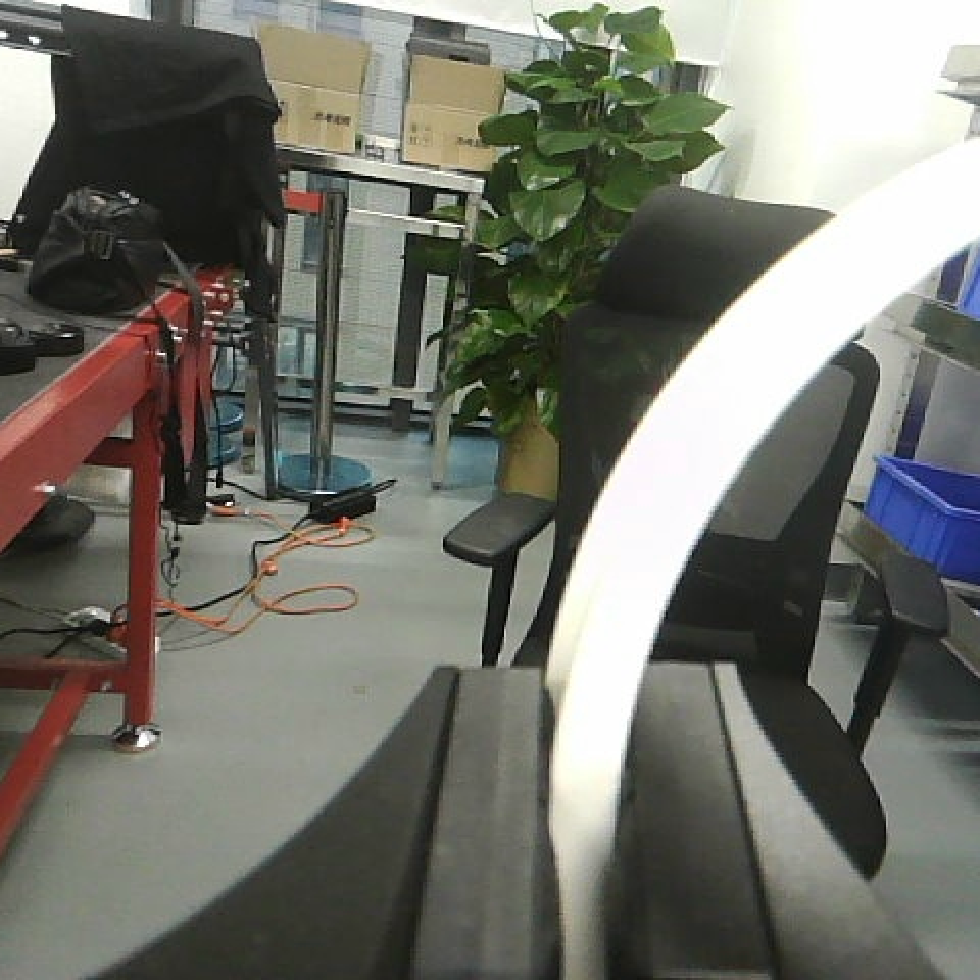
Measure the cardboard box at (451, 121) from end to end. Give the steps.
Real size ≈ 27.2 cm
Edges: (446, 168), (459, 63)
Size in the image = √((459 − 446)² + (168 − 63)²) = 106 px
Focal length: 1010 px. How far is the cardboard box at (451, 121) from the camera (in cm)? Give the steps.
Distance = focal length × real size / size in the image = 1010 × 27.2 / 106 = 259.2 cm
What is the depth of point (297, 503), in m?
2.808
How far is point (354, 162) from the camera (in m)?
2.756
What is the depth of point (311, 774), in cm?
178.5
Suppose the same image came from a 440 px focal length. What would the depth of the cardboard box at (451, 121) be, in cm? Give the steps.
Distance = focal length × real size / size in the image = 440 × 27.2 / 106 = 112.9 cm
